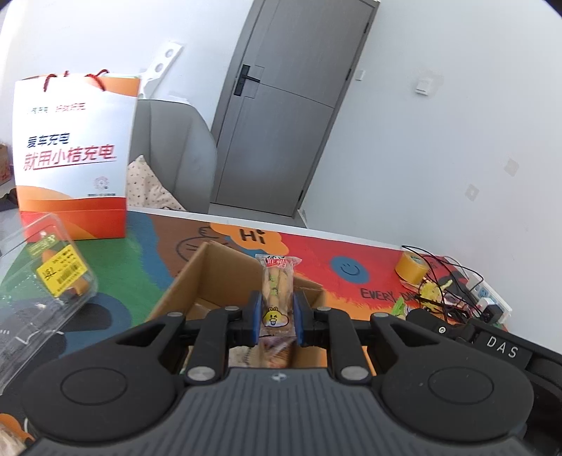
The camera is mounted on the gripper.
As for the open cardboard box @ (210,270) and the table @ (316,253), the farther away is the table.
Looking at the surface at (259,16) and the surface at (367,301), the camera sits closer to the surface at (367,301).
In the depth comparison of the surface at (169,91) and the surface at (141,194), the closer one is the surface at (141,194).
